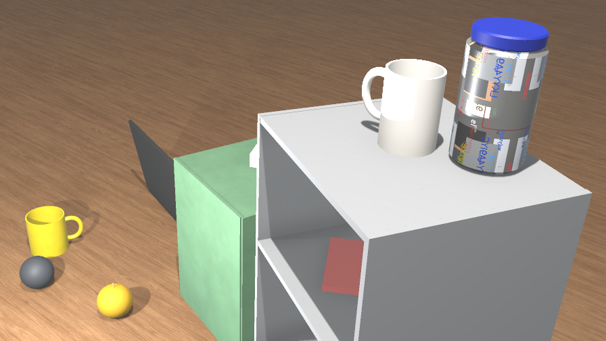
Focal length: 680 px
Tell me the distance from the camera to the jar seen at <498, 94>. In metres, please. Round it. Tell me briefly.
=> About 0.69 m from the camera.
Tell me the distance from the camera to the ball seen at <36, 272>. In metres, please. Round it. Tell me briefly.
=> About 1.38 m from the camera.
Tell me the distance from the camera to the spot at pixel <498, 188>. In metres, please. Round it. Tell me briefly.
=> About 0.71 m from the camera.
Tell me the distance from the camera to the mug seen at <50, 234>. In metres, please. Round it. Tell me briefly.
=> About 1.49 m from the camera.
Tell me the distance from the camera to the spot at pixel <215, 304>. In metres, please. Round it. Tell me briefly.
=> About 1.27 m from the camera.
